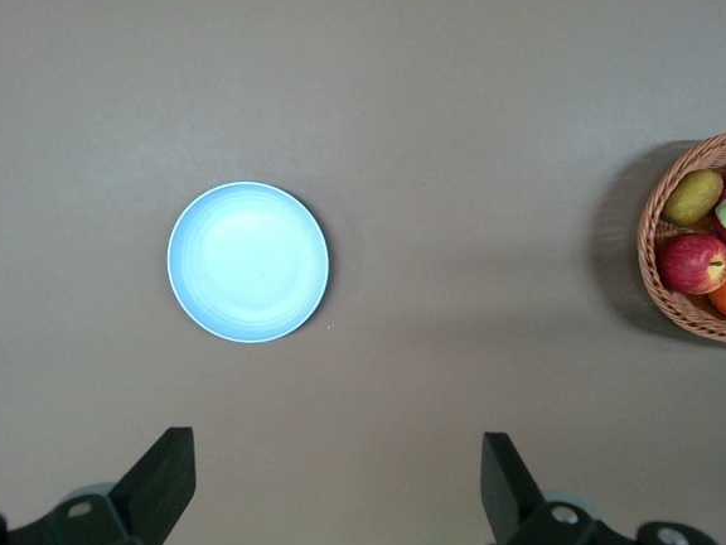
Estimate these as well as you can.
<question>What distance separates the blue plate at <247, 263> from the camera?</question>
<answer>61.9 cm</answer>
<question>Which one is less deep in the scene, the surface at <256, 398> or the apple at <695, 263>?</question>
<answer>the apple at <695, 263></answer>
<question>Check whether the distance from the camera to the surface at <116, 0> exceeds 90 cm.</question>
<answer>nope</answer>
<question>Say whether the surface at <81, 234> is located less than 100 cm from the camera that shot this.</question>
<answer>yep</answer>
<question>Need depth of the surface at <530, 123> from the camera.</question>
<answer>59.7 cm</answer>
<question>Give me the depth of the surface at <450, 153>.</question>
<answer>60.4 cm</answer>
